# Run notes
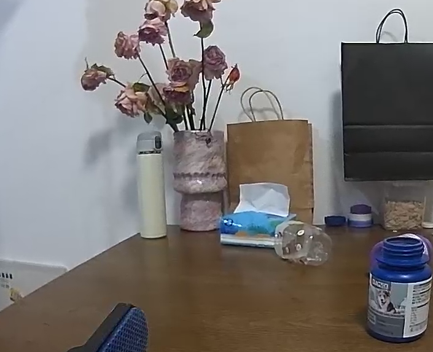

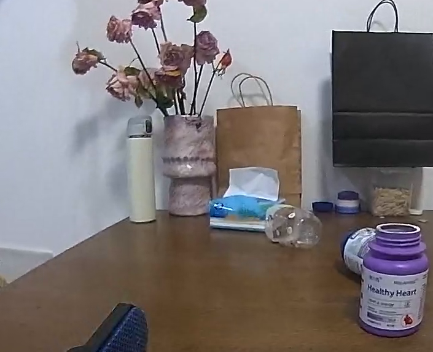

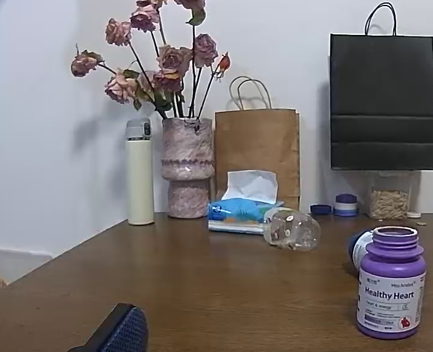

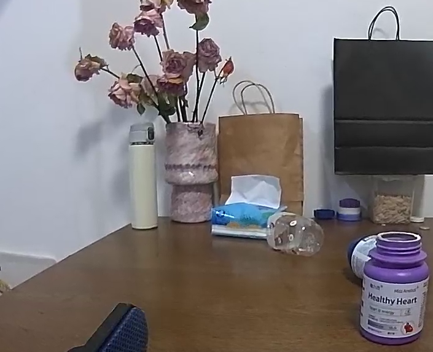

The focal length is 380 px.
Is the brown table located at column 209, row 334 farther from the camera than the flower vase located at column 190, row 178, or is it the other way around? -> The flower vase, by depth.
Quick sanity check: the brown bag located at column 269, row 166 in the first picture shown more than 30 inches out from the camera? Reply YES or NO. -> YES
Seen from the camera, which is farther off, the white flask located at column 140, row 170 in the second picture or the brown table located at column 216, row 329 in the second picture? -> the white flask
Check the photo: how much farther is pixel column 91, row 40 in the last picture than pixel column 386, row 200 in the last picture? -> 8 inches, approximately.
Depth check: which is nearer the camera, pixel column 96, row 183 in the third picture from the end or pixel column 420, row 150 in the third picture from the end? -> Closer: pixel column 420, row 150 in the third picture from the end
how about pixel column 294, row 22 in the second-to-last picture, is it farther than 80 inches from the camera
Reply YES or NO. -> NO
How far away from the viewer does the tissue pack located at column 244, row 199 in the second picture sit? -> Its depth is about 30 inches.
